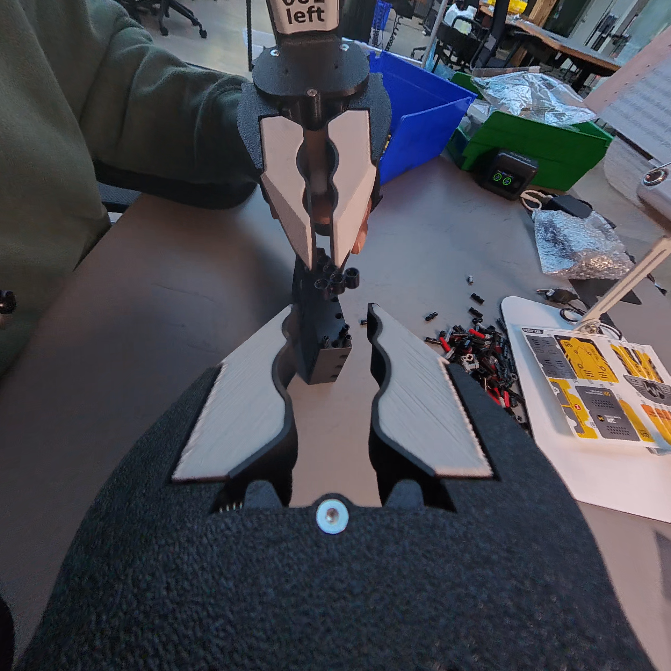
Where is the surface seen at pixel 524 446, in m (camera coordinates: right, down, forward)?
(0.046, 0.027, 0.069)

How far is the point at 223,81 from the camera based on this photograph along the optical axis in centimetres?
25.6

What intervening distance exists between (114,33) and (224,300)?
0.27 metres

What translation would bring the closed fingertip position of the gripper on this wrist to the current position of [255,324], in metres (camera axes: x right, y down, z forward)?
(-0.073, 0.004, 0.104)

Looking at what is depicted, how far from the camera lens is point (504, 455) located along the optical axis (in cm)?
6.7

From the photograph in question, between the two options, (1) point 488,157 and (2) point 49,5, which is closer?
(2) point 49,5

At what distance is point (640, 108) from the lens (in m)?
0.23

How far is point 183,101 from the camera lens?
272mm

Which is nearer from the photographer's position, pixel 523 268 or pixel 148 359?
pixel 148 359

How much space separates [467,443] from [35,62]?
1.104 ft

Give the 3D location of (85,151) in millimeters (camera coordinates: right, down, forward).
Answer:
(-211, -155, 237)

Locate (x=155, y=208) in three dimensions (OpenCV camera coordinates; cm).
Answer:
(-20.1, -14.2, 31.4)

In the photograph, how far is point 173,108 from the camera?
273mm

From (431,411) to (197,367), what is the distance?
19.8cm

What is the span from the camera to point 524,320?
333mm

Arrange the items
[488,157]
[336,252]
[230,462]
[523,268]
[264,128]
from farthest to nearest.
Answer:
[488,157]
[523,268]
[264,128]
[336,252]
[230,462]

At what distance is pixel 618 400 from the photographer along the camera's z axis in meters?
0.28

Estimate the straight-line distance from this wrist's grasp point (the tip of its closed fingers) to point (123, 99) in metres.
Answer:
0.32

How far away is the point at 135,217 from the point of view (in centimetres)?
29.9

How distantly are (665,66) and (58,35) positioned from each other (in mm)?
483

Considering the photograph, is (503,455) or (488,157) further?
(488,157)

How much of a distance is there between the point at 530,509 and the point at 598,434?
0.28 meters

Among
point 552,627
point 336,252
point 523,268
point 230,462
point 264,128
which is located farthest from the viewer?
point 523,268

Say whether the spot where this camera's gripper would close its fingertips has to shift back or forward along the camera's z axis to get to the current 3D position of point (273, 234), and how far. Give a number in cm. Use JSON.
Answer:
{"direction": "forward", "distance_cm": 17.9}

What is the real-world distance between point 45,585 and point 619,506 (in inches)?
15.11

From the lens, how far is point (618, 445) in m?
0.26

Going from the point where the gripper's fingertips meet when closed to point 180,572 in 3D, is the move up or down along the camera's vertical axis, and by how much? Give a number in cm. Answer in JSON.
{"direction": "down", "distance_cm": 5.2}
